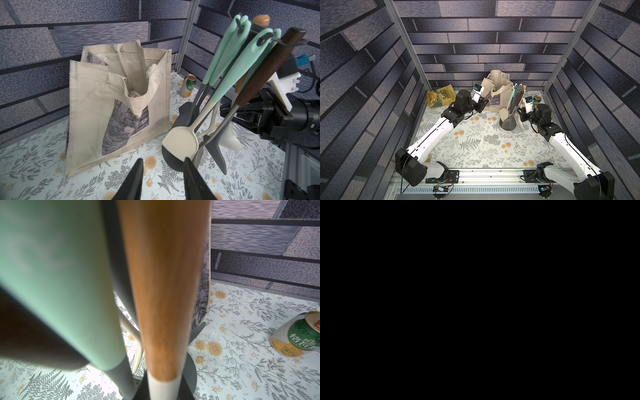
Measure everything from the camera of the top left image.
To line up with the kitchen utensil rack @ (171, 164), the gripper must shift right.
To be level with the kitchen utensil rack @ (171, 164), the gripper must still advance 194 millimeters.
